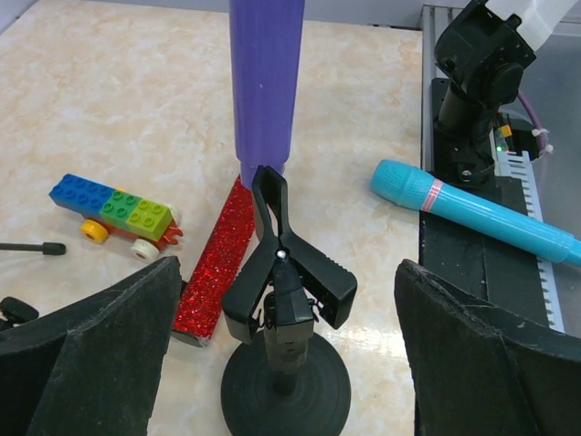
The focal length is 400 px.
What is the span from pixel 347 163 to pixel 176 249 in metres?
0.228

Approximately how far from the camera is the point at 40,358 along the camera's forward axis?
0.216 ft

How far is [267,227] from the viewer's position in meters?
0.165

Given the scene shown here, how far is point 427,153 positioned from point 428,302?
42.0cm

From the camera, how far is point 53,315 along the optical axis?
0.091m

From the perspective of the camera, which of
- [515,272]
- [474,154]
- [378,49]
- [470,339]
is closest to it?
[470,339]

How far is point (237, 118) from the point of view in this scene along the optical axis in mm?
200

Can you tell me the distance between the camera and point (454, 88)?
1.492 feet

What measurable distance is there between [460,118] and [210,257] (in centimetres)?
33.0

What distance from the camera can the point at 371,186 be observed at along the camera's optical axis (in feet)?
1.536

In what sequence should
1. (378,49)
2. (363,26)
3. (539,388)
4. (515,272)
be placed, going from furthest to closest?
(363,26), (378,49), (515,272), (539,388)

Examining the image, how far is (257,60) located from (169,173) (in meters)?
0.335

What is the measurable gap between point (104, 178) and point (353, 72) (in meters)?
0.381

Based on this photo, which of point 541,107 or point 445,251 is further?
point 541,107

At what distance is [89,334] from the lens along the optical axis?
8.2 cm

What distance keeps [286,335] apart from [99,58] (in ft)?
2.074

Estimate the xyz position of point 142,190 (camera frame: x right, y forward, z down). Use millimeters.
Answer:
(-175, 465, -32)

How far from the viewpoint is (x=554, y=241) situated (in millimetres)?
381

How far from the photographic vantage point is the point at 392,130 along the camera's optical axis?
0.523 metres

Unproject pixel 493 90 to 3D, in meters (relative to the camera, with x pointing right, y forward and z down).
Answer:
(0.205, 0.400, -0.129)

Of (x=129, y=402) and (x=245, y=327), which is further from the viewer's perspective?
(x=245, y=327)

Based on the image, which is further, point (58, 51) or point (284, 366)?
point (58, 51)

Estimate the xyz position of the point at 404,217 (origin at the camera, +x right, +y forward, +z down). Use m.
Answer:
(0.127, 0.444, -0.001)
